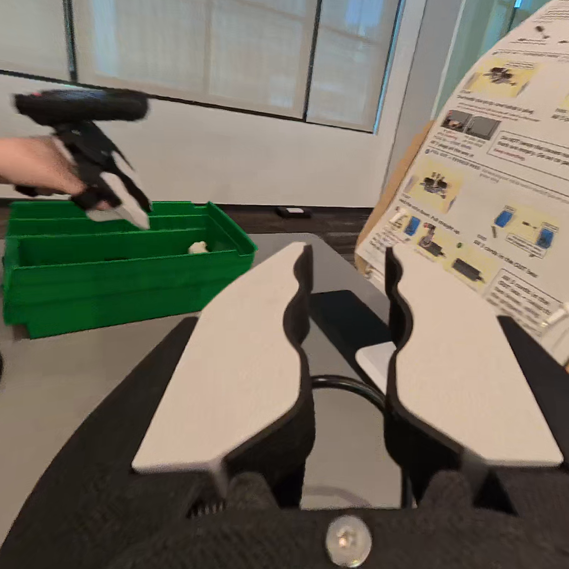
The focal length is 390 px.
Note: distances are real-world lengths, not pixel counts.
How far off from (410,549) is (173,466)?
0.039 meters

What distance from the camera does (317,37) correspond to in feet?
9.594

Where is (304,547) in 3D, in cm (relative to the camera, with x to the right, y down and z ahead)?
(0.3, 3.3, 5.1)

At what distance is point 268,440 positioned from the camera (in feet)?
0.231

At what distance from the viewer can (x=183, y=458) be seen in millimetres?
69

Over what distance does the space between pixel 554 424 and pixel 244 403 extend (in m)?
0.056

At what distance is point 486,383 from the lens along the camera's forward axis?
7.1 centimetres

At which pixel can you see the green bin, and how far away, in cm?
[115, 282], 52.7 cm

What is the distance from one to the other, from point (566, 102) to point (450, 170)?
0.131 metres

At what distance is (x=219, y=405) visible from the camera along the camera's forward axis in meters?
0.077

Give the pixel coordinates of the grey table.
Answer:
[40,458]

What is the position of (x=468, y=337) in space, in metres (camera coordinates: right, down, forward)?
(0.042, 0.012, 0.082)

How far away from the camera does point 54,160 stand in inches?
19.75

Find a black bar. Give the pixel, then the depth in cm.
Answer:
(342, 312), 65.6 cm

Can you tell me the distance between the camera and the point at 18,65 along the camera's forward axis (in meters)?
2.434

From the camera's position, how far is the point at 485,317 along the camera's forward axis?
0.087m
